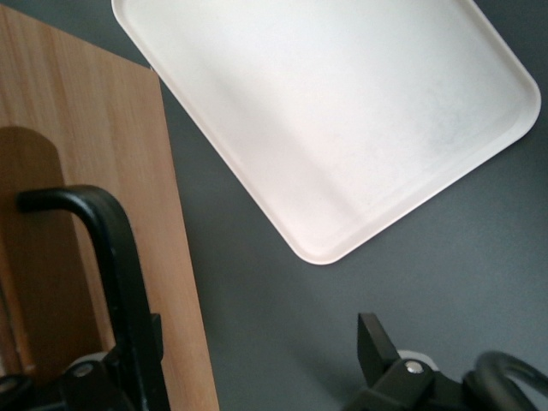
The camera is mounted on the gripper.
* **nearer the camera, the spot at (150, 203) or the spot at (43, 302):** the spot at (43, 302)
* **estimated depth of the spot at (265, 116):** 13.8 in
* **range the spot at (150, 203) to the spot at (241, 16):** 9.7 in
